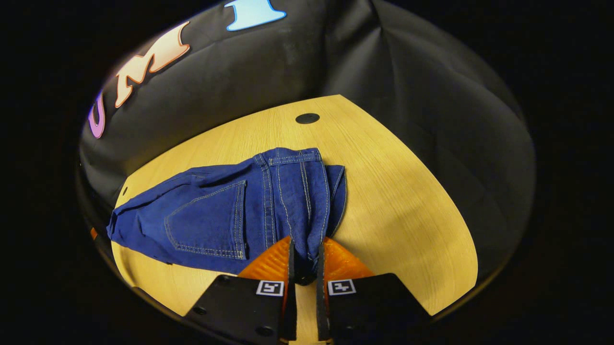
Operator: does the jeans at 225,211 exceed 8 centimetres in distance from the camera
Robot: yes
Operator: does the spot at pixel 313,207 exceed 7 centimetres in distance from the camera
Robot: yes
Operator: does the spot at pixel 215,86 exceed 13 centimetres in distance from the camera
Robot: yes
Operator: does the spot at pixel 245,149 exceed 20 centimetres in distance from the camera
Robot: yes
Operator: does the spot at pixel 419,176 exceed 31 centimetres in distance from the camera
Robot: no
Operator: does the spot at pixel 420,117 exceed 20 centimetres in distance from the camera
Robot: yes
